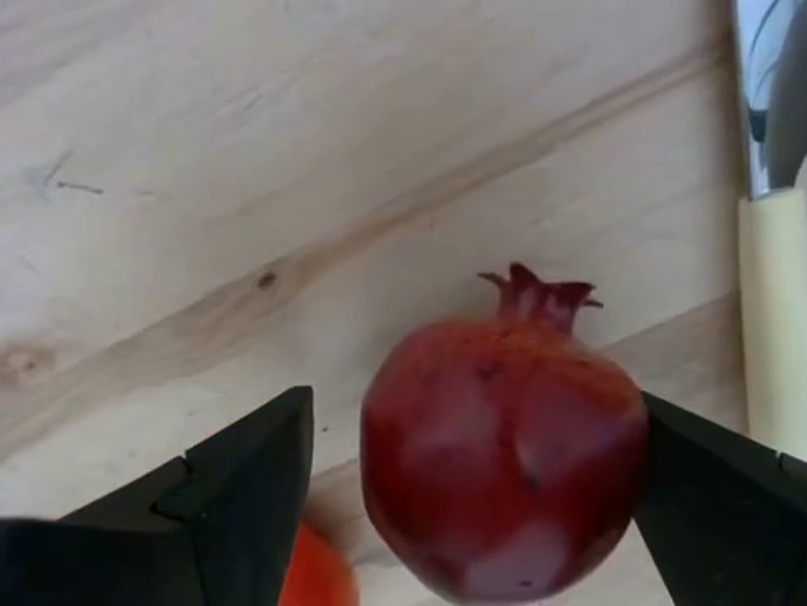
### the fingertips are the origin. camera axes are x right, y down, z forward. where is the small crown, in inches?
(0.6, -0.8, -0.4)

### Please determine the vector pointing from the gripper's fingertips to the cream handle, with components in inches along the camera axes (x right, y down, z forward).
(2.5, -0.7, -0.3)

